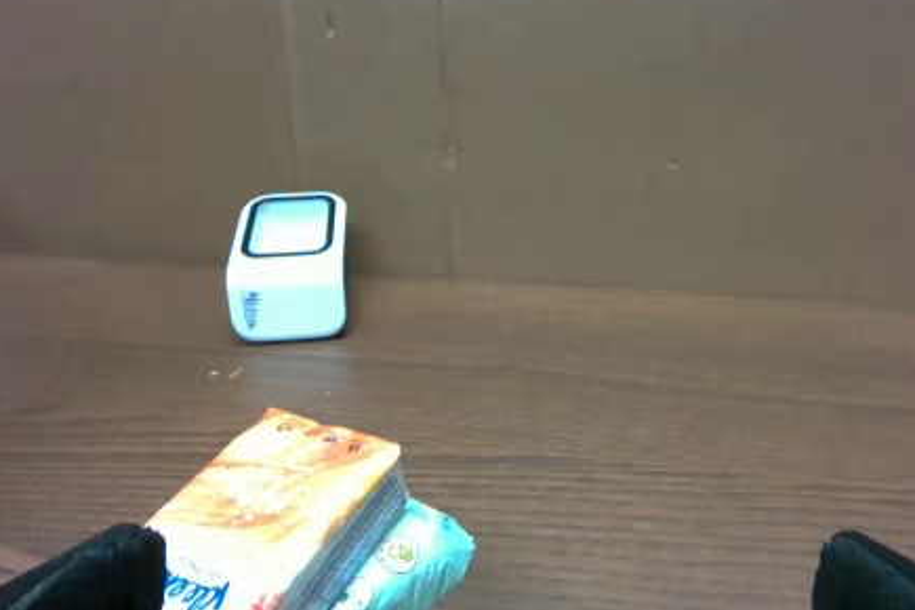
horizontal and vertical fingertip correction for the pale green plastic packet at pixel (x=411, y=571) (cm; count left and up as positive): [+2, -8]
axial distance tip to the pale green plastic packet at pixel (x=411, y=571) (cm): 8
